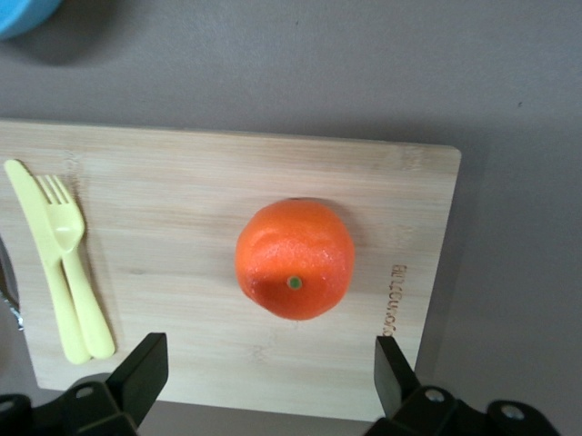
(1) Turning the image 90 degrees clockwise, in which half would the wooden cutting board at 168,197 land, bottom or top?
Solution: top
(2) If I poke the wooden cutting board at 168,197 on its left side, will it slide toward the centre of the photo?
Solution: yes
